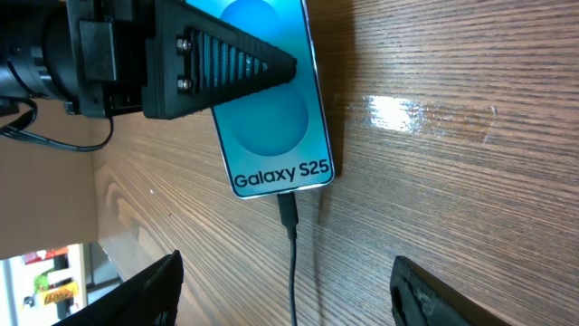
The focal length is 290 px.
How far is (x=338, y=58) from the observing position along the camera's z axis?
18.8 cm

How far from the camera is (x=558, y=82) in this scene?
4.55 inches

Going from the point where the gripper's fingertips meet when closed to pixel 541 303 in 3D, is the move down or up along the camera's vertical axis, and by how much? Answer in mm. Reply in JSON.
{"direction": "down", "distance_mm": 26}

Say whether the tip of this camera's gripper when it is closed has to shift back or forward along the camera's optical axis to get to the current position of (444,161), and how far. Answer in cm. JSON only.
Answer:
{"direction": "forward", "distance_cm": 5.3}

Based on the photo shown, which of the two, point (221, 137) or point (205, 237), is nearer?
point (221, 137)

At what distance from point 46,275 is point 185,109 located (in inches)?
100.23

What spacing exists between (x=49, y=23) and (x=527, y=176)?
0.246 m

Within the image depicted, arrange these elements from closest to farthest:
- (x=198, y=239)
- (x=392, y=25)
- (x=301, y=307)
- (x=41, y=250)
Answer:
(x=392, y=25) → (x=301, y=307) → (x=198, y=239) → (x=41, y=250)

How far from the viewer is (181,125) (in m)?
0.354

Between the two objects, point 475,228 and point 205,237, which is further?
point 205,237

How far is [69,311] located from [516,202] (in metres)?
2.844

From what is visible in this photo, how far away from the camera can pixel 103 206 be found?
69.1 cm

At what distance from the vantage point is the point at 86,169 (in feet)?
2.420

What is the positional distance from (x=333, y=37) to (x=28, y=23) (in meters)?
0.172

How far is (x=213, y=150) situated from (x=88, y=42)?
0.585ft

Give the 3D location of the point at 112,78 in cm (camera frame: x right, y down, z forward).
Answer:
(-8.2, -3.9, 13.6)

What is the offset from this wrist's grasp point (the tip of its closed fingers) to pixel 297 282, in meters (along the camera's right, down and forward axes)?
(0.008, 0.060, 0.137)

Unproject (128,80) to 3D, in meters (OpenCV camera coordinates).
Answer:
(-0.078, -0.040, 0.144)

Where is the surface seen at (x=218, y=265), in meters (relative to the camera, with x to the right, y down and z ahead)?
(-0.075, 0.113, 0.321)

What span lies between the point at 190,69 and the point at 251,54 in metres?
0.033

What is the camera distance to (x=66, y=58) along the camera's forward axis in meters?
0.156

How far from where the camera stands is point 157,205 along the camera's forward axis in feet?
1.427

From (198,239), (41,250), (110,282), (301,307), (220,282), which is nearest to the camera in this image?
(301,307)

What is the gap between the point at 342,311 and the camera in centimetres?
20.2

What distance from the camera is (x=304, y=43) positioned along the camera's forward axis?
0.568ft

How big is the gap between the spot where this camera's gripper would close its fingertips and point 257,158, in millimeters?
105

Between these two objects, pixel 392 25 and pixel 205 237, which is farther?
pixel 205 237
